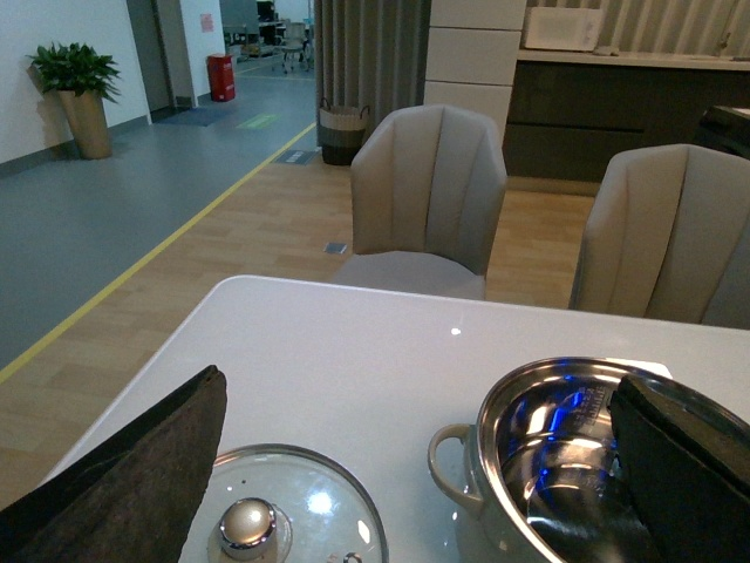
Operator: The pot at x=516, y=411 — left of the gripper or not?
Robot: no
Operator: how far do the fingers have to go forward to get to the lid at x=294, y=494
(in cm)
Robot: 22.3
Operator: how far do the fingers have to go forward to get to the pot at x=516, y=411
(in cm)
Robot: 22.6
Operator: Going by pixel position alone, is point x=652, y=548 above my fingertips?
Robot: no
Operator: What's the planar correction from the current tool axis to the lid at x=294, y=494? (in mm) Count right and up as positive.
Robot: [-88, -342]
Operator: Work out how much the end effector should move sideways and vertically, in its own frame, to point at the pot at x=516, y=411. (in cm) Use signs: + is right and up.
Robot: [11.7, -23.2]
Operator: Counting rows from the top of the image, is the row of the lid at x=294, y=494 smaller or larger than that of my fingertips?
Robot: larger
